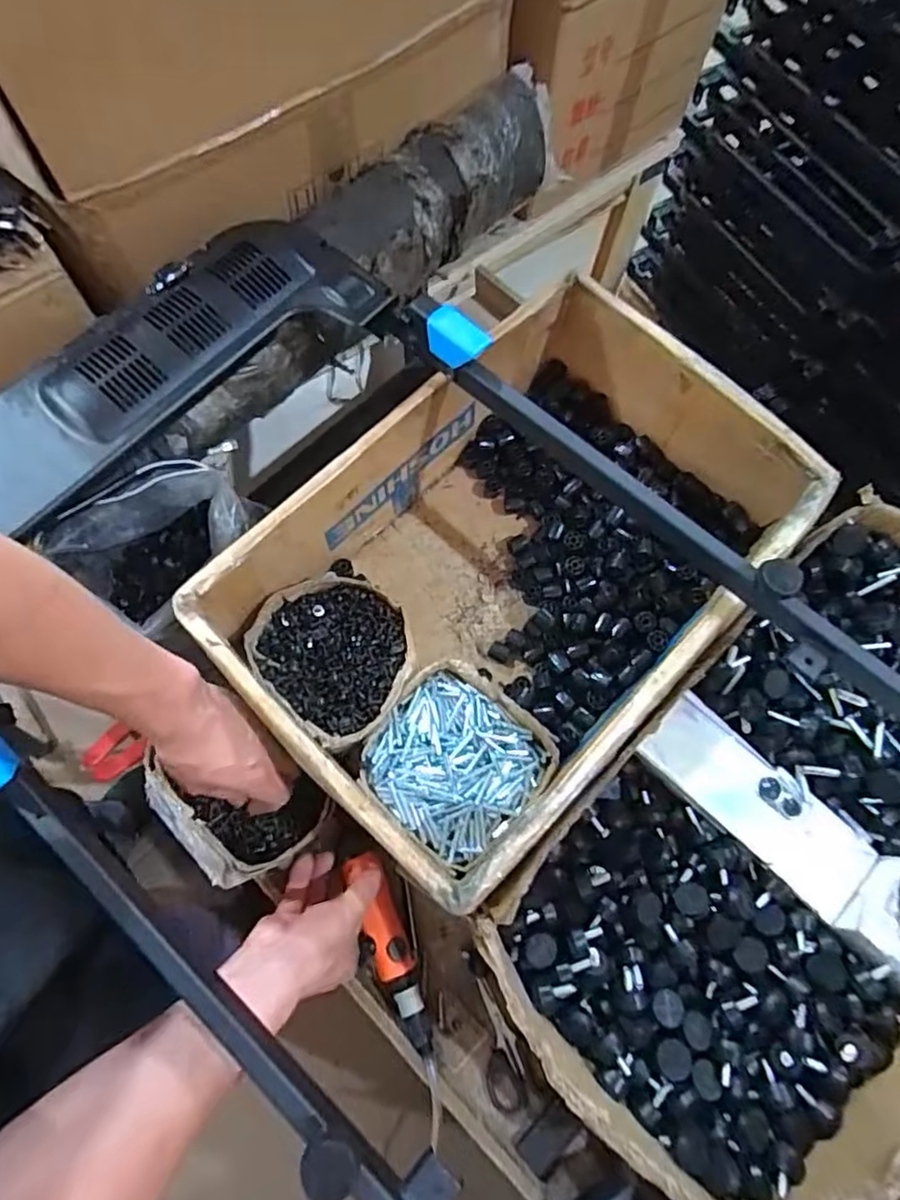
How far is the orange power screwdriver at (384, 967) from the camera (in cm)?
59.2
